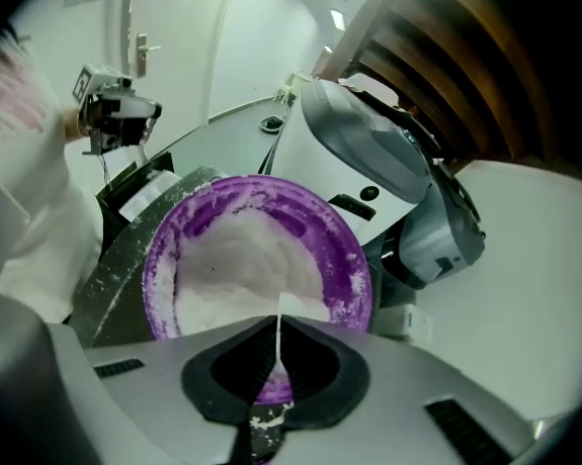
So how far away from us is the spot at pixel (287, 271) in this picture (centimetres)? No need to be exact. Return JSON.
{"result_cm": 18}

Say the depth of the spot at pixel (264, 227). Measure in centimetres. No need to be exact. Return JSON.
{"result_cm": 17}

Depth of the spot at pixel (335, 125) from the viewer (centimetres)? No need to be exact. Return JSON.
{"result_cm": 31}

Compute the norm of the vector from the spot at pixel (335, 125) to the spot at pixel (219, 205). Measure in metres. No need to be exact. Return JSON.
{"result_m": 0.33}

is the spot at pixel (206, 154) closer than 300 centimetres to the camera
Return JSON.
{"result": true}

